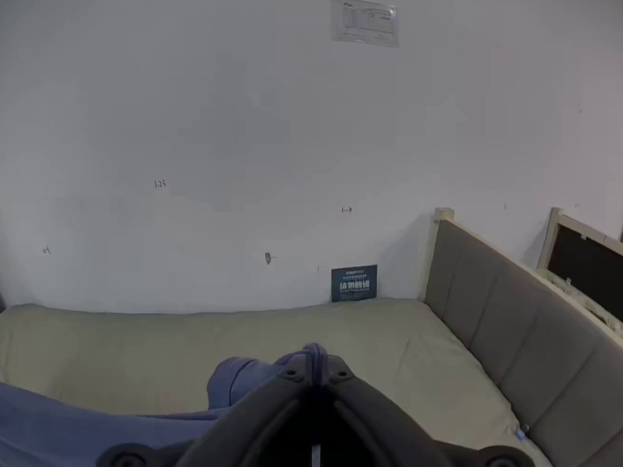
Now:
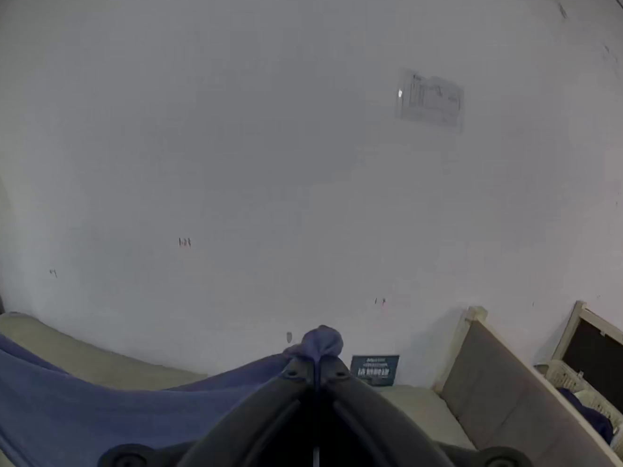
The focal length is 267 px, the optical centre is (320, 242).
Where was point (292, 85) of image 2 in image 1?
[234, 30]
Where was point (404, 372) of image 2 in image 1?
[384, 283]
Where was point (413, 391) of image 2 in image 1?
[397, 303]
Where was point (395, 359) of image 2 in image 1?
[374, 269]
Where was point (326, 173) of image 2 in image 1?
[275, 98]
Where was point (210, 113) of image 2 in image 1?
[166, 68]
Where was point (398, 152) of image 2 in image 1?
[339, 71]
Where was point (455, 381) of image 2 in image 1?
[434, 284]
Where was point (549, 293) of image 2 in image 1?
[520, 197]
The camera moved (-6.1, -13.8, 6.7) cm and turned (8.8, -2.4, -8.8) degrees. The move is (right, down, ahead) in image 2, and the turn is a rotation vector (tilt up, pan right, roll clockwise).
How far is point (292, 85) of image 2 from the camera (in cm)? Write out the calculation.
Same point in image 1: (234, 30)
Lens distortion: too large to triangulate
Depth by eye ≈ 63.7 cm
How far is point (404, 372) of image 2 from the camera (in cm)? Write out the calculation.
Same point in image 1: (384, 283)
Lens distortion: too large to triangulate
Depth by eye ≈ 89.9 cm
